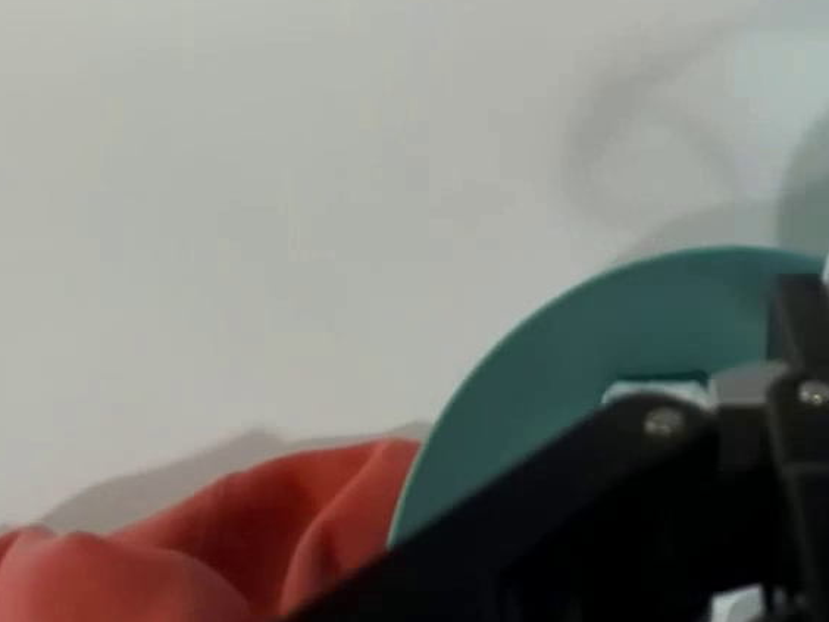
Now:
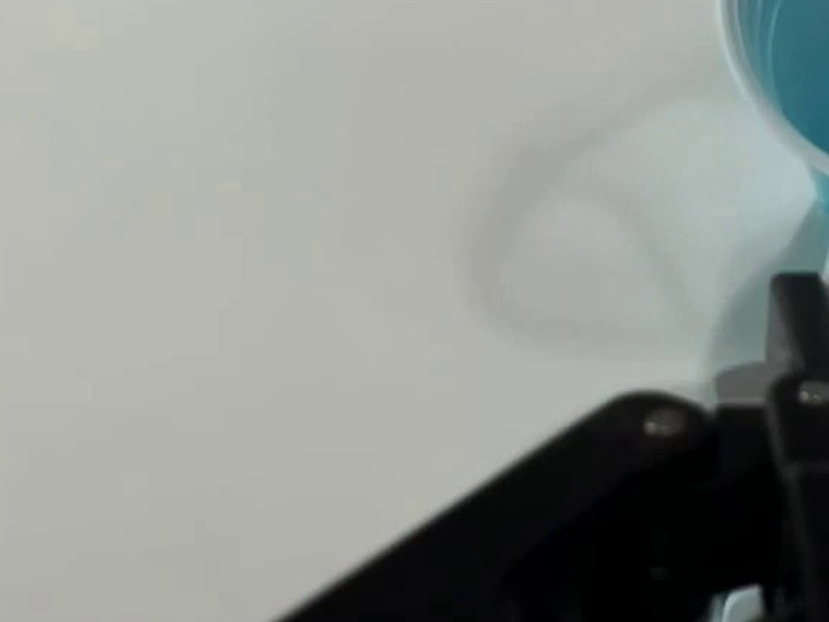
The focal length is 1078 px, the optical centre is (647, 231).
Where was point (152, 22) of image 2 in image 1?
out of view
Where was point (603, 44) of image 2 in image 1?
out of view
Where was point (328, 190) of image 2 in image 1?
[436, 22]
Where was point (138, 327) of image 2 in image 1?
[265, 140]
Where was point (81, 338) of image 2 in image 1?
[213, 150]
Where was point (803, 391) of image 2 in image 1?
on the gripper
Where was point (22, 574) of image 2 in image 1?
[167, 350]
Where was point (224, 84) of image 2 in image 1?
out of view
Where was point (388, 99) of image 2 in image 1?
out of view
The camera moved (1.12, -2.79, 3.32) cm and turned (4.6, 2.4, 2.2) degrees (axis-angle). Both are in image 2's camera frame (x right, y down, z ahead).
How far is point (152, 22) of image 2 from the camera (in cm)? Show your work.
In image 1: out of view, so can't triangulate
Depth ≈ 40.7 cm
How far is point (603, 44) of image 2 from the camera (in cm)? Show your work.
In image 1: out of view, so can't triangulate
Depth ≈ 36.4 cm
